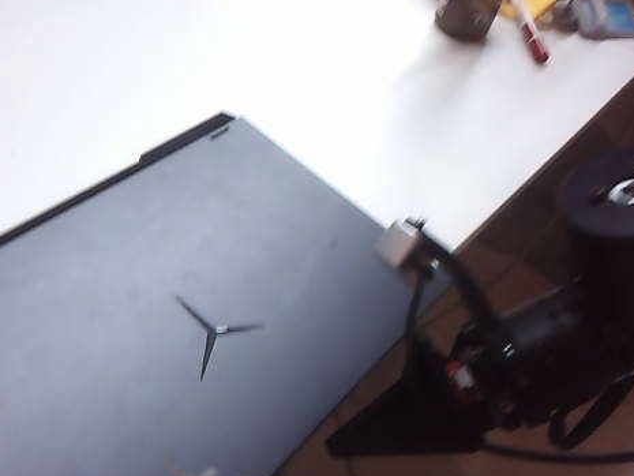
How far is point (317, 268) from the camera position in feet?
1.60

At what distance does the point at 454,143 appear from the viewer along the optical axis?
2.132 feet

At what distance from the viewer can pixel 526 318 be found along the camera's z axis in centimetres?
34.0

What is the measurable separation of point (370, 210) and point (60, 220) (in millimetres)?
261

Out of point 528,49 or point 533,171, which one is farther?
point 528,49

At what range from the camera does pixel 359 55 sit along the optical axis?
2.373 ft

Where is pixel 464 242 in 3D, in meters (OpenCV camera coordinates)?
(0.131, 0.004, 0.559)

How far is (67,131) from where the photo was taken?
1.794ft

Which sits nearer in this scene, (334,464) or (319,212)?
(319,212)

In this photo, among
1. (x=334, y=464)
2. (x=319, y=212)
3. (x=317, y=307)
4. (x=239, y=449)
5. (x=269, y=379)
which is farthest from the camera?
(x=334, y=464)

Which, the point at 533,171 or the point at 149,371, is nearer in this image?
the point at 149,371

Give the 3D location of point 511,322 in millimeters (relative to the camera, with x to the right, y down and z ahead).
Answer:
(105, 46, 341)

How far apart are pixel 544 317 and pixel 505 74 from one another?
49.5 cm

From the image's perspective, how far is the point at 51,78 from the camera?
1.935ft

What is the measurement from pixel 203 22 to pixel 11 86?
0.23 metres

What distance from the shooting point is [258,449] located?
1.252 feet

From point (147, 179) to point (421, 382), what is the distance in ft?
0.96

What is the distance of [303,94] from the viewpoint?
654 mm

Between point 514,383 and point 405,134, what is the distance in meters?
0.36

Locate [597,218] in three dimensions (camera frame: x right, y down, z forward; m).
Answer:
(0.127, -0.009, 0.290)

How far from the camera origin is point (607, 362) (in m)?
0.33

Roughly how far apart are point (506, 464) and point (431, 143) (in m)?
0.87

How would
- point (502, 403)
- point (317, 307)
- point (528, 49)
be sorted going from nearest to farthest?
1. point (502, 403)
2. point (317, 307)
3. point (528, 49)
